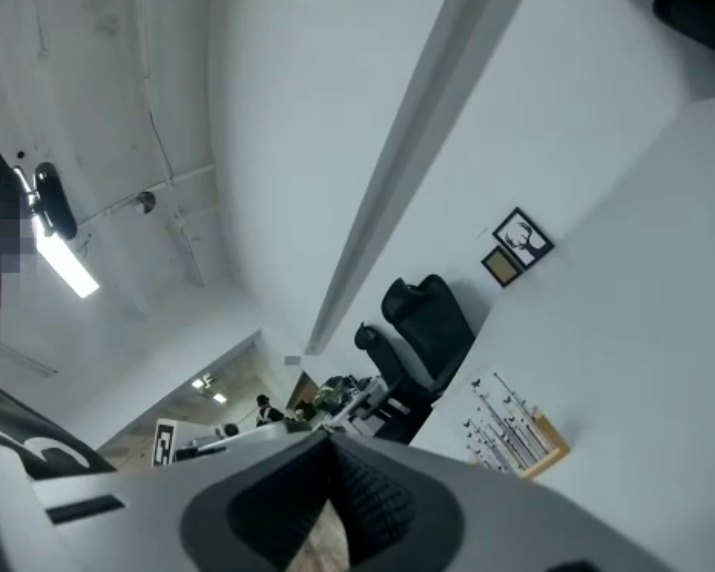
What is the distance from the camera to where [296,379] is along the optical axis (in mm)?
3293

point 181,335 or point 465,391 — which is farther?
point 181,335

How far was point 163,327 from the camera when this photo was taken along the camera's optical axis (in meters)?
2.191

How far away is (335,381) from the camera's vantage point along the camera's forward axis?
6.773 ft

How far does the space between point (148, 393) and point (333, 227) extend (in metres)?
2.541

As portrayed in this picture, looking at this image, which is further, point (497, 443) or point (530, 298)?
point (530, 298)

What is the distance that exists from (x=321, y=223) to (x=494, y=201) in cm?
84.4

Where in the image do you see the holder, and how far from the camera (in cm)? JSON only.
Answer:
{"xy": [519, 436], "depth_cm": 18.8}

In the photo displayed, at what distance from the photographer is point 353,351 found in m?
2.029

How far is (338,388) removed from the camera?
192.2cm

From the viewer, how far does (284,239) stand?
63.24 inches

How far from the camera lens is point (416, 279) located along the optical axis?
1211 mm

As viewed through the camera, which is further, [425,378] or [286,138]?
[425,378]

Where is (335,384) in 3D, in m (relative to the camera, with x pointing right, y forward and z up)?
(-0.202, 2.018, -0.909)

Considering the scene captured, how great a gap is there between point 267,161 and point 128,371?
2611 mm

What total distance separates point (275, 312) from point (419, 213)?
1.946m

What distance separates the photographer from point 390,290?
1.190m

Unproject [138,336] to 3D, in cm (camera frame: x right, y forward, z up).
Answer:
(-254.0, 201.3, -50.0)
